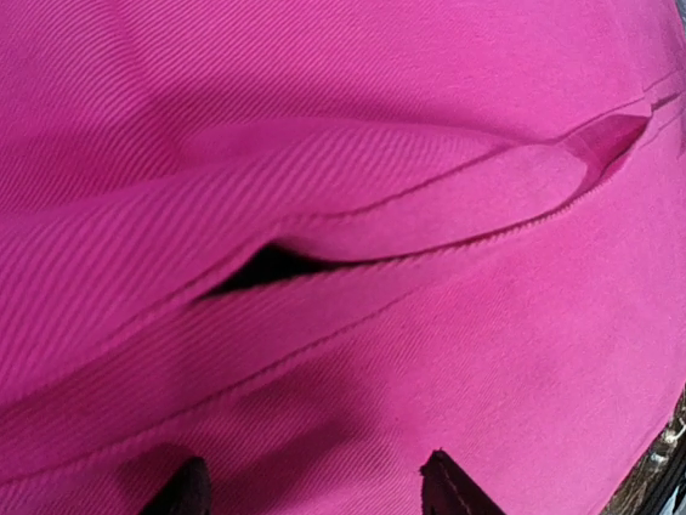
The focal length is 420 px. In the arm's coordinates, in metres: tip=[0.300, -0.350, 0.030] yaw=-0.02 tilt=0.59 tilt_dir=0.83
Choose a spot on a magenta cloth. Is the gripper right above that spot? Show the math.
Magenta cloth: at (476, 130)
Spot straight below the gripper: (303, 459)
Offset right in the picture ≈ 0.063 m
Offset up in the picture ≈ 0.093 m
Picture right, in the arm's axes = (cos(yaw), sin(yaw)) = (cos(-0.02), sin(-0.02)) = (1.000, -0.020)
Picture up, in the arm's axes = (-sin(yaw), cos(yaw)) = (0.020, 1.000)
Move = offset right · picture right + offset up · picture up = 0.063 · (1.000, -0.020) + 0.093 · (0.020, 1.000) = (0.065, 0.092) m
New position = tip + move = (0.300, -0.350) + (0.065, 0.092) = (0.365, -0.258) m
Length of the move = √(0.065² + 0.092²) = 0.113 m
Lined up (within 0.02 m)? 0.113 ≥ 0.02, so no
